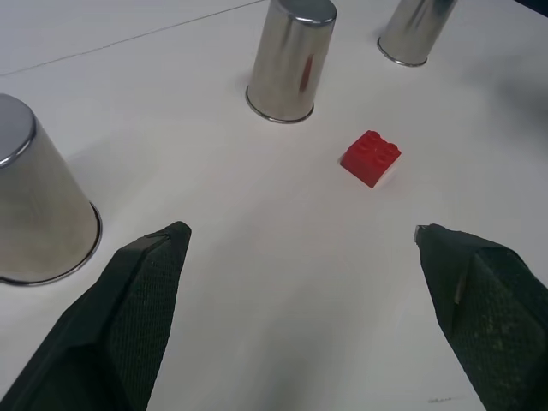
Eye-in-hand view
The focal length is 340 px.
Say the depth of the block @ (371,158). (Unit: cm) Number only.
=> 25.2
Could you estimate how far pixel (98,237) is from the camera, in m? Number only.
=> 0.197
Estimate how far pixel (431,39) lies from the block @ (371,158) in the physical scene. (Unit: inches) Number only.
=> 7.9
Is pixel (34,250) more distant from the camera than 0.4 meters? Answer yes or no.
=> no
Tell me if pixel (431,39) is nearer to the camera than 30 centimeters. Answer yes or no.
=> no
